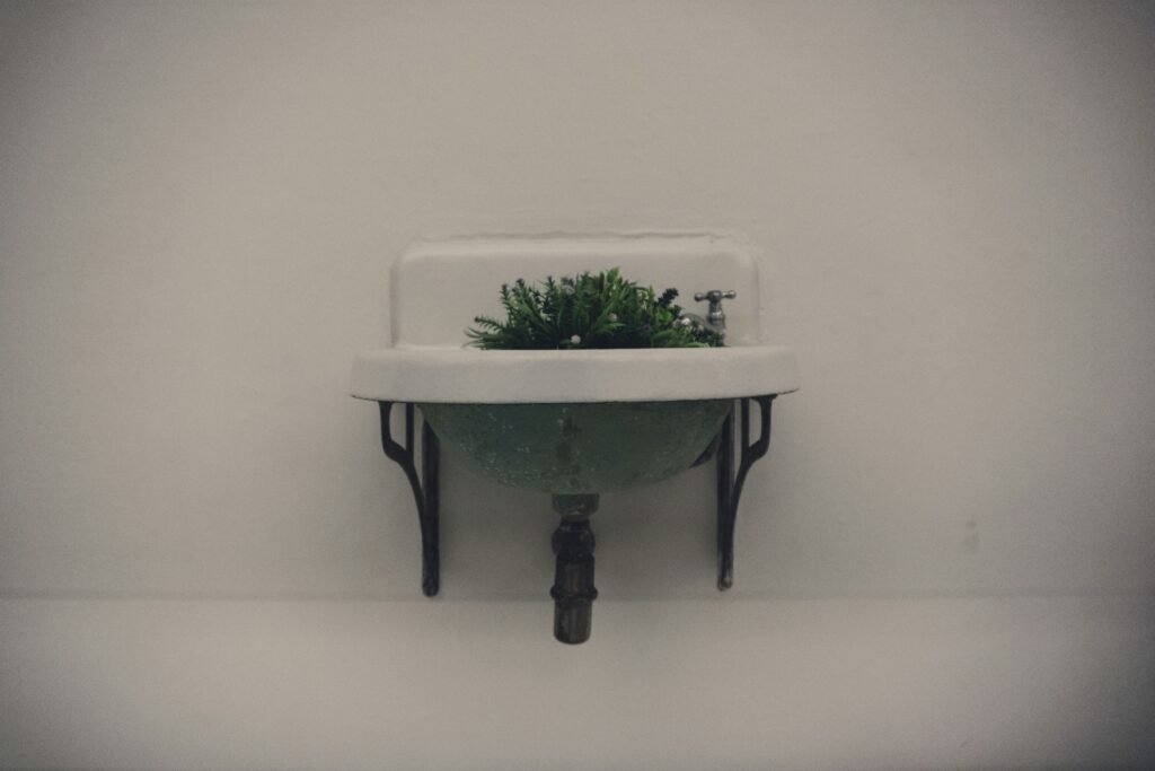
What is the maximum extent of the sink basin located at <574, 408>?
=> ~436mm
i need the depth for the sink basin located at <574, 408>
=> ~776mm
